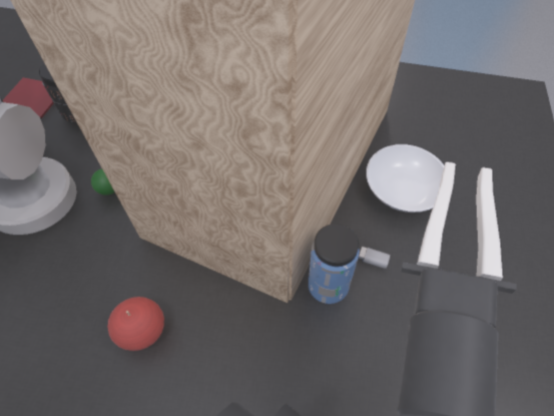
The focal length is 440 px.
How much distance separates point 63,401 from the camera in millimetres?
582

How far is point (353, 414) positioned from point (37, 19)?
1.772ft

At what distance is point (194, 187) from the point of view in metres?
0.496

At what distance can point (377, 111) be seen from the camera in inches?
29.13

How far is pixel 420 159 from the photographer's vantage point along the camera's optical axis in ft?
2.507

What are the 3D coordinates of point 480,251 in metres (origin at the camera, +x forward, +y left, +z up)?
(0.387, -0.186, -0.039)

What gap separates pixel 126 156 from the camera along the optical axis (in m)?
0.514

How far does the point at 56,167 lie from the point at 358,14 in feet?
1.835

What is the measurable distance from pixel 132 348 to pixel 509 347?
51.0cm

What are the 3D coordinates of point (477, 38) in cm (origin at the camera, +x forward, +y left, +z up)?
(209.1, -99.2, 83.9)

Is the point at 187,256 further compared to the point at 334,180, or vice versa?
the point at 187,256

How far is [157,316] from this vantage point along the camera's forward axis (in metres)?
0.591

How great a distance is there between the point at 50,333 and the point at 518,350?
645mm

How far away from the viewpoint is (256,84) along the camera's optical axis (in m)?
0.325

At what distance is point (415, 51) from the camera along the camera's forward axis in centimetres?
203.4

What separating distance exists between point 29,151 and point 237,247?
322mm

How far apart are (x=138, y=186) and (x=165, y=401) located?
27.2 centimetres

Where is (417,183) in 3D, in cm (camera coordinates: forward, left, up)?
(75.4, -24.7, 4.2)

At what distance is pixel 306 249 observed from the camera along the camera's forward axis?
0.600 metres
